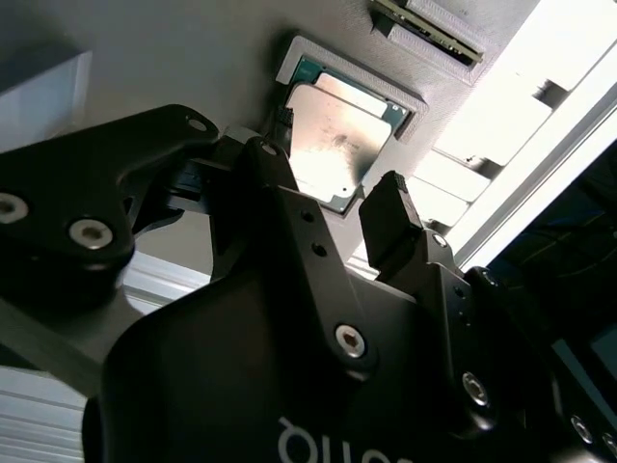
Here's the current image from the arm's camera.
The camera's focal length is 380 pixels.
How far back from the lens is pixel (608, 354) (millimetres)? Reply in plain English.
About 1026 mm from the camera.
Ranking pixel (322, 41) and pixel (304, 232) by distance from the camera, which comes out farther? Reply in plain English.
Pixel (322, 41) is the farther one.
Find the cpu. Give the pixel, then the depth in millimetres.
(342, 130), 149 mm
